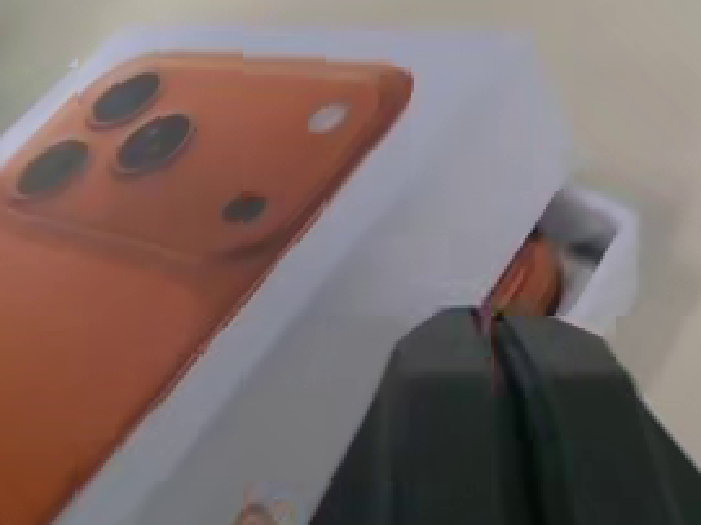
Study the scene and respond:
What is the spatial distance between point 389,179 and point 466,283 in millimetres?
16

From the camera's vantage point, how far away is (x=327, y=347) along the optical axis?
10.8 centimetres

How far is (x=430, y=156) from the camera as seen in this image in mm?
124

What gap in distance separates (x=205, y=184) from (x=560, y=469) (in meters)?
0.080

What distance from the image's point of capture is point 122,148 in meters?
0.151

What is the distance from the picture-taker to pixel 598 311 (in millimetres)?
136

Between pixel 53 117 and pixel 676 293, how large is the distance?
10.4 cm

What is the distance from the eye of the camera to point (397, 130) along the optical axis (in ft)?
0.428

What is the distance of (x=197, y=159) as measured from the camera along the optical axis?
0.463 ft

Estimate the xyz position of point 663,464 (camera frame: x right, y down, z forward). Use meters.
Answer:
(0.021, 0.014, 0.068)

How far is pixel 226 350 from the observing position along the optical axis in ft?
0.353

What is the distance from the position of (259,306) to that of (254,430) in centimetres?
1.5

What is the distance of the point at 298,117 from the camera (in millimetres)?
138

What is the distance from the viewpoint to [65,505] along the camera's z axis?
0.099m

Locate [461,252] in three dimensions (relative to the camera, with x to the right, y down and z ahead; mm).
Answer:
(13, -1, 121)

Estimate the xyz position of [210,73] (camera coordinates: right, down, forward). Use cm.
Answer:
(-2.1, -2.9, 15.8)
